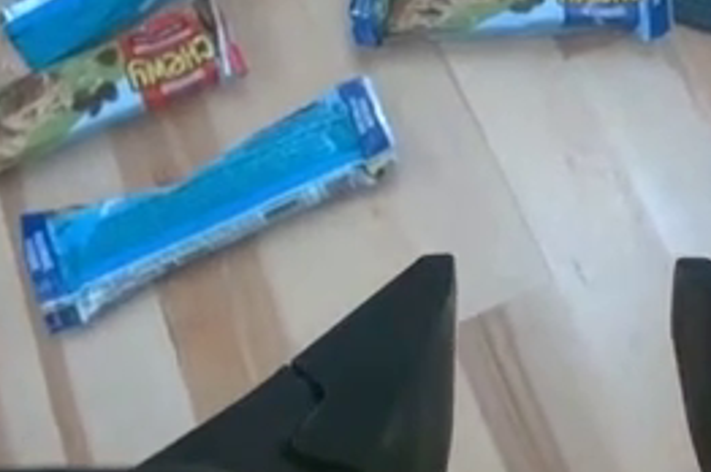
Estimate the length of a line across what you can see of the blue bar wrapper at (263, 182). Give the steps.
True span ≈ 13.7 cm
Edges: (31, 279), (390, 130)
Apparent span = √((390 - 31)² + (279 - 130)²) = 389 px
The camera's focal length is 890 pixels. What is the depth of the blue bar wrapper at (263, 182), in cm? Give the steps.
Depth = focal length · true span / apparent span = 890 · 13.7 / 389 = 31.3 cm
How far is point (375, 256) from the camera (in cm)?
32.9
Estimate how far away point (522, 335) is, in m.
0.32
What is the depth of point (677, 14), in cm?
36.9
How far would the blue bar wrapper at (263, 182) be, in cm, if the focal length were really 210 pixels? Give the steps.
Depth = focal length · true span / apparent span = 210 · 13.7 / 389 = 7.4 cm
